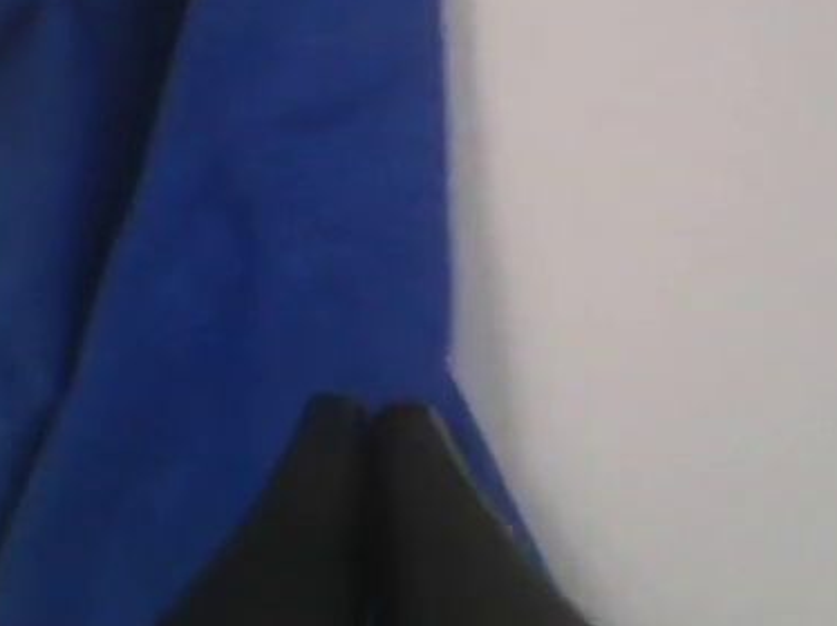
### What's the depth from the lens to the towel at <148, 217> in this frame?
Roughly 11.1 inches.

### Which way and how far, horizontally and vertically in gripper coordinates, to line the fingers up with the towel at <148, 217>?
2.1 inches to the left, 1.3 inches down.

